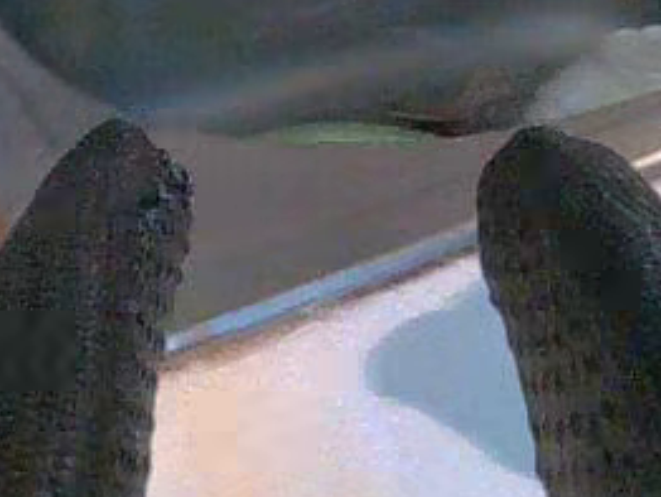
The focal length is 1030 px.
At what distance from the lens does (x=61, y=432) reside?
0.212ft

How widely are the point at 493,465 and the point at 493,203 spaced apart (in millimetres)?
68

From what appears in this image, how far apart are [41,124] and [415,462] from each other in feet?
0.455

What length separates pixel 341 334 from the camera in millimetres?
183

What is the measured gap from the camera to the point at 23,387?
67mm

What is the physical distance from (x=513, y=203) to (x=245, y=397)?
0.085 m

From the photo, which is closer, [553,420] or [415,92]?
[553,420]

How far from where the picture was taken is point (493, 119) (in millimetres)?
604

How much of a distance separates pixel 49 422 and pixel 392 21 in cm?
60.0

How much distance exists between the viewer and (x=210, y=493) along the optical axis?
15.5cm

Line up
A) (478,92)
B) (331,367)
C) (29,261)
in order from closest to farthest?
(29,261), (331,367), (478,92)

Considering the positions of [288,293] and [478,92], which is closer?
[288,293]

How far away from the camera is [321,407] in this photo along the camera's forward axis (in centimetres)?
16.9

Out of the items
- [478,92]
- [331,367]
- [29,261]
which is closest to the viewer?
[29,261]

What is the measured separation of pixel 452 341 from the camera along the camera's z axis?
18.1 centimetres

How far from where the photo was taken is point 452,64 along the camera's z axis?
25.67 inches

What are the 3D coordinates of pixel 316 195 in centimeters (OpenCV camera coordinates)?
(-0.3, -1.1, 21.8)

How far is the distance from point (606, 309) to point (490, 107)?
556mm

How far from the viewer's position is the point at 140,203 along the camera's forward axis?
0.291 ft

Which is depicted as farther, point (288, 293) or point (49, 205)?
point (288, 293)

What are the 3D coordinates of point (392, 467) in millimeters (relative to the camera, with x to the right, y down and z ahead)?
(9, 32, 159)

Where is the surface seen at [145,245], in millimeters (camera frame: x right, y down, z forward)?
(-16, 0, 85)

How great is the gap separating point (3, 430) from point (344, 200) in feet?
0.506
